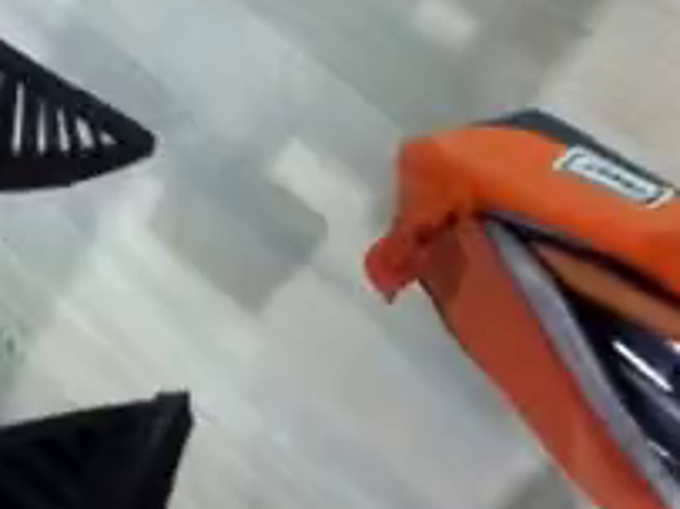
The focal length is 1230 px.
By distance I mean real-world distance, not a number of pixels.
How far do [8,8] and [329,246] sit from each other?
18.2 cm

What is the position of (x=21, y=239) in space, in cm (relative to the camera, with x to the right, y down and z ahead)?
(-13.0, -0.6, 52.0)

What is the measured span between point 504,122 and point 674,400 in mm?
117

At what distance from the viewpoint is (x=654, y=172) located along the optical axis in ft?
1.426

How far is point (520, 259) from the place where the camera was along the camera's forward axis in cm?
35.1

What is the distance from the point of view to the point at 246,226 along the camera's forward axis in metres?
0.486

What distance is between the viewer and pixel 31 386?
507 mm

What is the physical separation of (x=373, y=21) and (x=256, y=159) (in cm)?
7.0

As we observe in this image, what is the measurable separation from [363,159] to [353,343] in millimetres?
71

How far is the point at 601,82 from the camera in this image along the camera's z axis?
1.466ft

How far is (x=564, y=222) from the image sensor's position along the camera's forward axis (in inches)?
13.94

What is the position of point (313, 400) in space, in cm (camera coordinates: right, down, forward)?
(-1.0, 5.6, 46.5)

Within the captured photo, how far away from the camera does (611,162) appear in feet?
1.319

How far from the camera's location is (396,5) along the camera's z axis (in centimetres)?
47.9

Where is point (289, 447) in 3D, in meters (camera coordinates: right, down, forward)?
(-0.018, 0.073, 0.465)

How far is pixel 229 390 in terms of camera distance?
0.478m
